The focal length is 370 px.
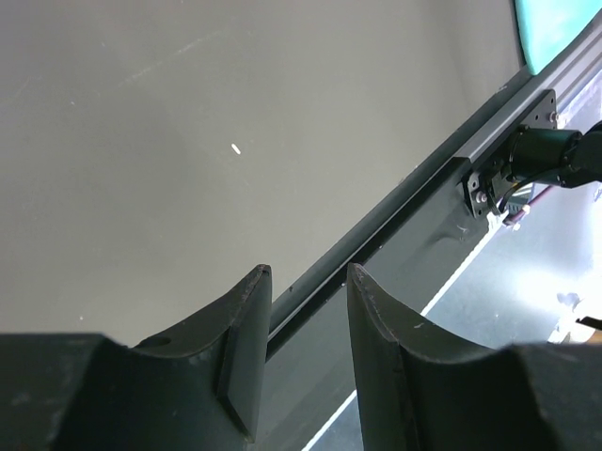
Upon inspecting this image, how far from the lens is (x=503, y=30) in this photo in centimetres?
38.1

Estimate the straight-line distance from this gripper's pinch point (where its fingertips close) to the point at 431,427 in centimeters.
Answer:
9.6

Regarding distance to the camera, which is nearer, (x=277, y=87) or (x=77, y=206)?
(x=77, y=206)

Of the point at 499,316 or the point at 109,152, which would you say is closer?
the point at 109,152

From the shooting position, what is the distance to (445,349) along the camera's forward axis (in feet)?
0.225

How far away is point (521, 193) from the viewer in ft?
1.567

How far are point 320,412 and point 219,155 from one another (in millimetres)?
268

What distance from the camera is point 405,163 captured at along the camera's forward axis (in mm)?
344

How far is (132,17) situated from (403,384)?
21.2 cm

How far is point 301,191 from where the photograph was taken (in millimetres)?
281

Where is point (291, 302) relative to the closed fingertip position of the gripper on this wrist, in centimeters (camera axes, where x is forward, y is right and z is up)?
(16.2, -1.3, -4.5)

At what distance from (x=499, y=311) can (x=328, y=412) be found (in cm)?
33.6

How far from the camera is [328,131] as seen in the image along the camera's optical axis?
281 mm

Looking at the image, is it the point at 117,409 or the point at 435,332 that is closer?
the point at 117,409

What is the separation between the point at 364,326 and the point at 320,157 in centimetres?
19.8

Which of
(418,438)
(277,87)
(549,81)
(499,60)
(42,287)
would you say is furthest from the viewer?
(549,81)

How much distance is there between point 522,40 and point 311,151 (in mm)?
302

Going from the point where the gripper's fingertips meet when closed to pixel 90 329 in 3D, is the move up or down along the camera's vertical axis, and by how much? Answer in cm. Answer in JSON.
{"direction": "down", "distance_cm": 4.2}

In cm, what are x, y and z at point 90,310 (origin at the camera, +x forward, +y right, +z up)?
(21.3, -12.6, -4.9)

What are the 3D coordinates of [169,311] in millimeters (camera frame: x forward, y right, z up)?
(242, -90, -57)

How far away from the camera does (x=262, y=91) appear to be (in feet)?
0.790

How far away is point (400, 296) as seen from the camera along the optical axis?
387mm

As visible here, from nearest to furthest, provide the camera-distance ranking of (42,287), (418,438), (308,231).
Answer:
(418,438) < (42,287) < (308,231)

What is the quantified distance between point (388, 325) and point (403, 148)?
27.7 cm

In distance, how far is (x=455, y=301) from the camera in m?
0.466

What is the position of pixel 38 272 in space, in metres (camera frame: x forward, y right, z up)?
(0.192, -0.142, -0.024)

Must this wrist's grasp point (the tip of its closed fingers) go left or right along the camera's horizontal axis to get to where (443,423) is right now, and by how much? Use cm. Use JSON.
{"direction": "right", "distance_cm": 1.8}
